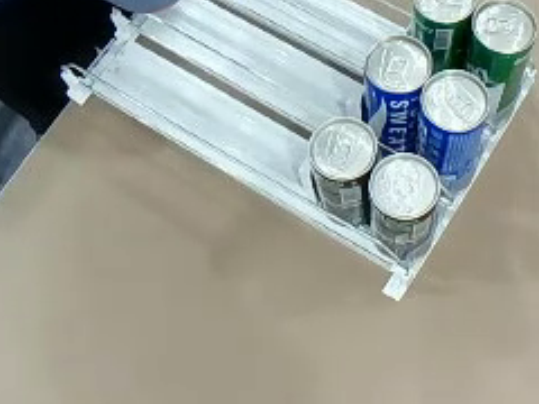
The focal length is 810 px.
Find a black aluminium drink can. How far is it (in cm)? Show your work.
Location: (342, 147)
Edge pixels: (310, 164), (370, 173)
Span in the image = √((370 − 310)² + (173 − 164)²) = 61 px
Actual span ≈ 4.5 cm
Depth = focal length × actual span ÷ span in the image = 810 × 4.5 ÷ 61 = 59.8 cm
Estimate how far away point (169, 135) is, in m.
0.74
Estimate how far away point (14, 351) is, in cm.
67.6
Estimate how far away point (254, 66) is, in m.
0.77
